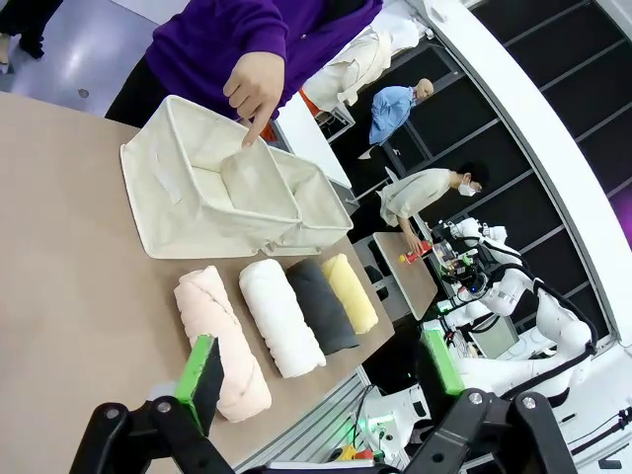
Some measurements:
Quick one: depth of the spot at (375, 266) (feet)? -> 8.7
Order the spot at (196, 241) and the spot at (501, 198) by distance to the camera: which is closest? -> spot at (196, 241)
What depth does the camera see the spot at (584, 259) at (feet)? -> 11.6
